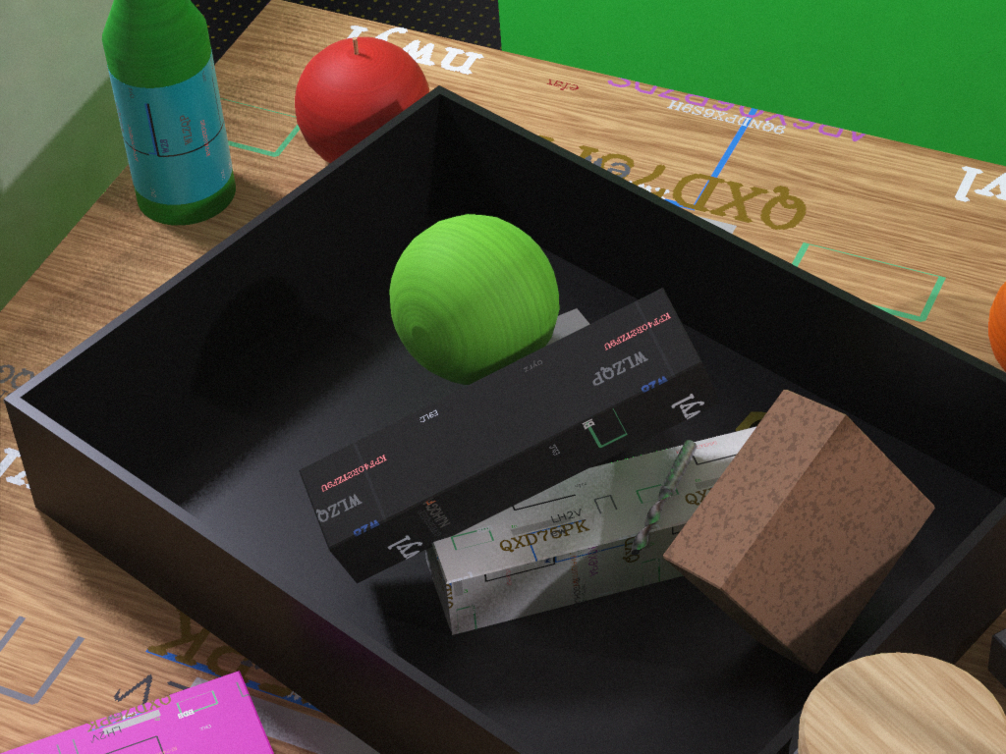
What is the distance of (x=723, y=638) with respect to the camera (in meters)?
1.064

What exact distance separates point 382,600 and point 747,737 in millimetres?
184

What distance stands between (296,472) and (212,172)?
212mm

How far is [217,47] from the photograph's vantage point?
8.403 feet

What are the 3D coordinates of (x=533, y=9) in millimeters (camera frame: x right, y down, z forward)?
(24, -281, 1801)

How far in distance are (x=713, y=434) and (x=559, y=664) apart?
0.160 m

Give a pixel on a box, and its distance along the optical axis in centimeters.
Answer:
[800,529], 100.1 centimeters

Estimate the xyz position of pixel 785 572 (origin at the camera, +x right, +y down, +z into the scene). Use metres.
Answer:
(0.120, 0.083, 1.003)

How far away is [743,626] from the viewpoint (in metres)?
1.049

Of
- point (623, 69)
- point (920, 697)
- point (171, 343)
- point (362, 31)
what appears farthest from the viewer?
point (623, 69)

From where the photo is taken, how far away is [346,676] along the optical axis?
1011mm

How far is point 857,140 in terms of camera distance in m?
1.315

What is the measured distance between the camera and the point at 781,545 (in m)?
0.997

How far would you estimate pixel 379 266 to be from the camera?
125.9 cm

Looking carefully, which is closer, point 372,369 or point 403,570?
point 403,570

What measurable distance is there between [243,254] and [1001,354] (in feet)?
1.238

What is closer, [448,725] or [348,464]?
[448,725]

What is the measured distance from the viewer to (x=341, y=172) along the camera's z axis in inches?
47.67
